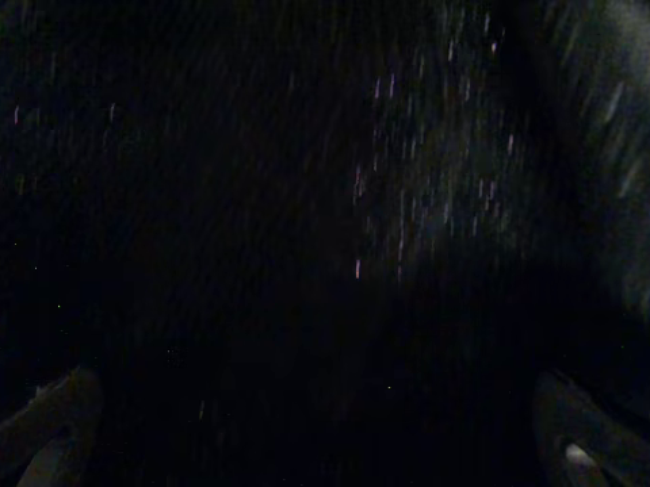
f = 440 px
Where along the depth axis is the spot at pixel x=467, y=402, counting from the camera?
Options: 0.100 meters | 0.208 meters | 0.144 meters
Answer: 0.100 meters
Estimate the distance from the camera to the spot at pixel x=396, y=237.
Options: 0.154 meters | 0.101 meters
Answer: 0.101 meters
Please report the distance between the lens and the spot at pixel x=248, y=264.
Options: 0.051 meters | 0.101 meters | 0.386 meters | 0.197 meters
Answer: 0.101 meters
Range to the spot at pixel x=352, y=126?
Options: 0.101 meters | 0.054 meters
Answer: 0.101 meters
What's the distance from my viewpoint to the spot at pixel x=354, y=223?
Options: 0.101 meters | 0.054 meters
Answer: 0.101 meters
